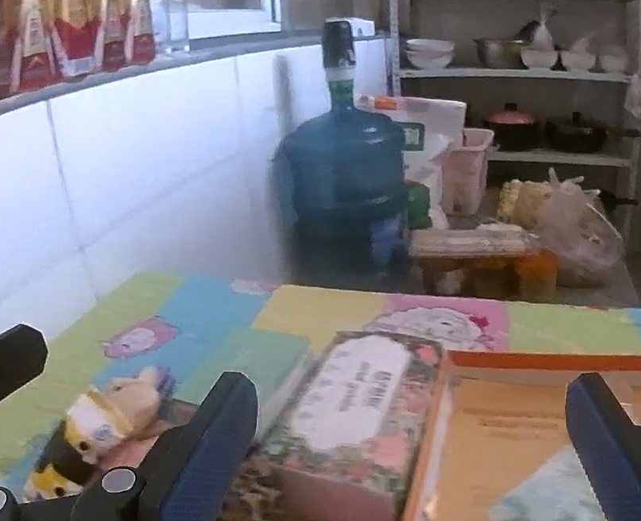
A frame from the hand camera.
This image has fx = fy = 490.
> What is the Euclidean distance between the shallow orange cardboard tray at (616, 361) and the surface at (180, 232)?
about 0.646 metres
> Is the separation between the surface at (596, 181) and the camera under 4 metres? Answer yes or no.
yes
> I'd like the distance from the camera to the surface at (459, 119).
about 1.270 metres
